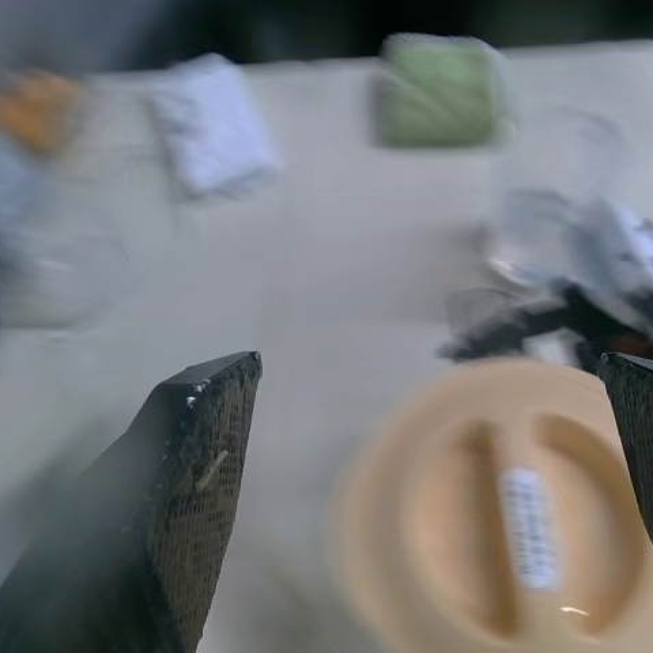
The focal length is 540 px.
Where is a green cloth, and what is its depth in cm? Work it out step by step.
Position in the image: (441, 94)
Edge pixels: (384, 91), (499, 91)
Size in the image = 499 − 384 = 115 px
True size ≈ 11.6 cm
Depth = focal length × true size / size in the image = 540 × 11.6 / 115 = 54.5 cm
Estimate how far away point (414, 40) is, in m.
0.551
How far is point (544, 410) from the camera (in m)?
0.197
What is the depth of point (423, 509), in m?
0.189
